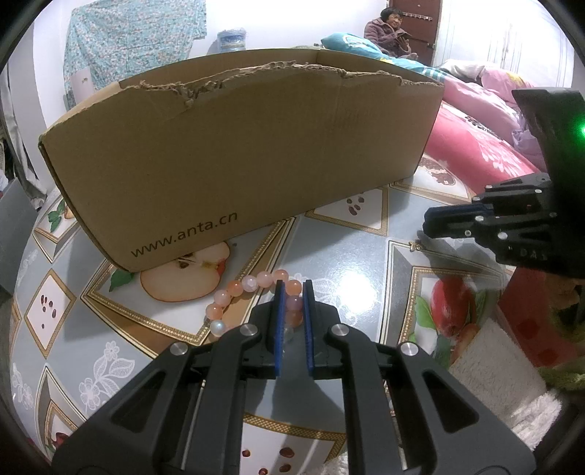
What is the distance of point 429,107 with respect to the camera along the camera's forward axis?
15.4 cm

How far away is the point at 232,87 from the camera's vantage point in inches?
3.22

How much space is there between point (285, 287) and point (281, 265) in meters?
0.027

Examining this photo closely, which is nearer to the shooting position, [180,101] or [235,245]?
[180,101]

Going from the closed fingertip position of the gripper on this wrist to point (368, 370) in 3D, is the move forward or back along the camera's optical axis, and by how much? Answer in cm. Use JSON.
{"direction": "back", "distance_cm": 7.3}

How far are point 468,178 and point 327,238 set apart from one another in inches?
11.45

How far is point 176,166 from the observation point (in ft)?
0.317

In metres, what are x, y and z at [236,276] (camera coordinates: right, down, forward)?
(-0.036, 0.028, 0.137)

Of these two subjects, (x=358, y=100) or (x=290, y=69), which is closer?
(x=290, y=69)

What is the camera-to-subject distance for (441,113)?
33.7 centimetres

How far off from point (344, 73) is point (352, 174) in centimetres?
8.5

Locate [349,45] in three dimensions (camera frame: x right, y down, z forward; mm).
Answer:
(208, -705, 607)

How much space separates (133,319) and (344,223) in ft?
0.552

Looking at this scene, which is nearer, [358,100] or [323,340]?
[323,340]

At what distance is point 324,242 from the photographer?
15.9cm

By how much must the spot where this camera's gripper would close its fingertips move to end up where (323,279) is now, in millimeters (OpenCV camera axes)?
(19, -5, 8)

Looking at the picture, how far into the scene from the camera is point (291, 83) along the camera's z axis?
0.093 m

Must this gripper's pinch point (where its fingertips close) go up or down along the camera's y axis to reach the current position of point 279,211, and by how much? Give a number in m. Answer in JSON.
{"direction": "up", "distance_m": 0.050}

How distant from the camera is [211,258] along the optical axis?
0.475 feet

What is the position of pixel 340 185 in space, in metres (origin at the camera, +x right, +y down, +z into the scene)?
(0.037, -0.038, 0.174)

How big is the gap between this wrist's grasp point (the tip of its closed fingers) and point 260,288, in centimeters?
2.0

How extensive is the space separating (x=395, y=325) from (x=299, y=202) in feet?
0.355

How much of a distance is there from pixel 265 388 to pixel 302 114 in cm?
14.6

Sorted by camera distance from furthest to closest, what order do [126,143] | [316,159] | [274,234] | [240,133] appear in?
[274,234] → [316,159] → [240,133] → [126,143]

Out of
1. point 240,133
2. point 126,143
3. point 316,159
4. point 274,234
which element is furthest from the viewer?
point 274,234

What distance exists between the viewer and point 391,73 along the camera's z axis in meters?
0.188

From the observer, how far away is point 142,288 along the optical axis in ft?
0.407
